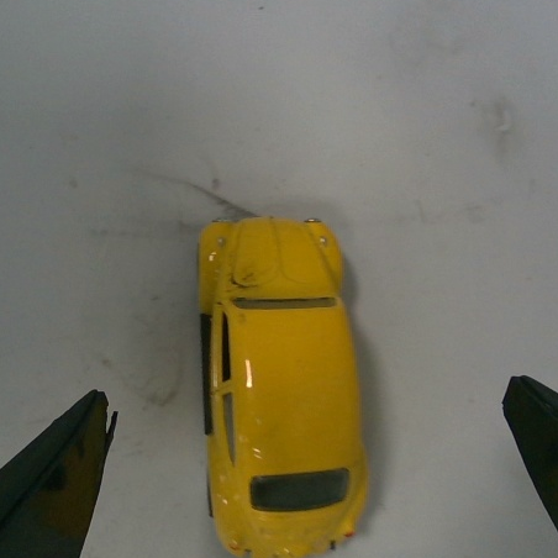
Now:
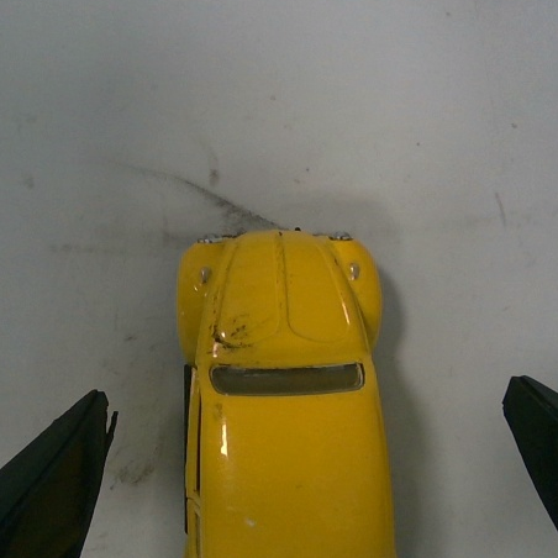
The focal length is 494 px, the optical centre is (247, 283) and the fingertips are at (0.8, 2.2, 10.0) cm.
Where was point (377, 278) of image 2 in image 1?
[338, 249]
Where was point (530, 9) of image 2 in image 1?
[435, 76]
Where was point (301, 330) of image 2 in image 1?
[291, 276]
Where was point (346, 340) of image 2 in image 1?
[321, 283]
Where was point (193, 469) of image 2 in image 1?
[219, 367]
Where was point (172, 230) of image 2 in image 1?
[185, 220]
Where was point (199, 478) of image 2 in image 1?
[228, 368]
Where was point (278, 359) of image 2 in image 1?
[276, 294]
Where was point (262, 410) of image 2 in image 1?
[269, 322]
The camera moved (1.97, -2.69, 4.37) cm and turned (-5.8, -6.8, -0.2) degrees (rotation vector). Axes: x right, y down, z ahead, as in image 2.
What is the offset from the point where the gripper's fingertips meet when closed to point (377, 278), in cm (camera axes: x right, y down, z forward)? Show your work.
Same point in image 1: (338, 249)
Lens distortion: small
Without the rotation = (338, 249) rotated by (5.8, 6.8, 0.2) degrees = (402, 197)
Shift in y = 197 - 278 = -81 px
Pixels from centre = 197 - 283 = -86 px
Depth = (focal length * move down - pixels from centre * move ahead) / shift = (494 * (-2.69) - (-86) * 4.37) / (-81) = (-1328.86 - (-375.82)) / (-81) = -953.04 / (-81) = 11.8 cm
Right of the camera = (x - centre x) * depth / focal length = (377 - 247) * 11.8 / 494 = 3.1 cm
Down from the camera = (y - centre y) * depth / focal length = (278 - 283) * 11.8 / 494 = -0.1 cm
Offset = (right, down, depth) - fingertips = (3.1, -0.1, 11.8) - (0.8, 2.2, 10.0) = (2.3, -2.3, 1.8) cm
Between the fingers? no
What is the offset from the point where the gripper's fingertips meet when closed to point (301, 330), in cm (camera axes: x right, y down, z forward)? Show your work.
Same point in image 1: (291, 276)
Lens distortion: small
Without the rotation = (291, 276) rotated by (5.8, 6.8, 0.2) degrees = (352, 225)
Shift in y = 225 - 330 = -105 px
Pixels from centre = 225 - 283 = -58 px
Depth = (focal length * move down - pixels from centre * move ahead) / shift = (494 * (-2.69) - (-58) * 4.37) / (-105) = (-1328.86 - (-253.46)) / (-105) = -1075.4 / (-105) = 10.2 cm
Right of the camera = (x - centre x) * depth / focal length = (301 - 247) * 10.2 / 494 = 1.1 cm
Down from the camera = (y - centre y) * depth / focal length = (330 - 283) * 10.2 / 494 = 1.0 cm
Offset = (right, down, depth) - fingertips = (1.1, 1.0, 10.2) - (0.8, 2.2, 10.0) = (0.3, -1.2, 0.2) cm
Between the fingers? maybe
